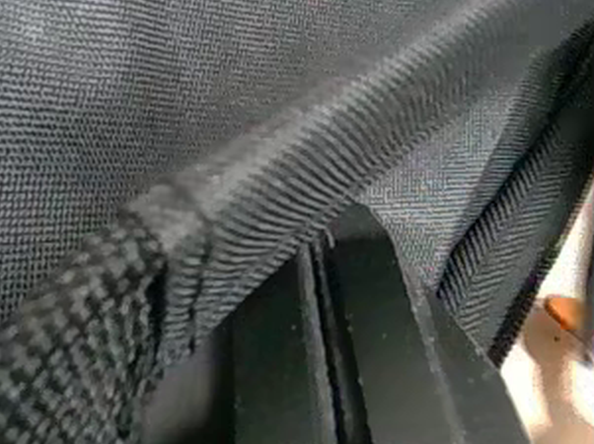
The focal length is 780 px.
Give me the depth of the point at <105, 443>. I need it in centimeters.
about 6.2 cm
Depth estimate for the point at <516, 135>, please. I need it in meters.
about 0.131 m
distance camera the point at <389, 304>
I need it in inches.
about 2.9 in
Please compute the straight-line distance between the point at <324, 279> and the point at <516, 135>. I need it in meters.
about 0.068 m
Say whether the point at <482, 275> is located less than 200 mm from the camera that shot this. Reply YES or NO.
YES
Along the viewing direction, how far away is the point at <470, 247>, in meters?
about 0.125 m
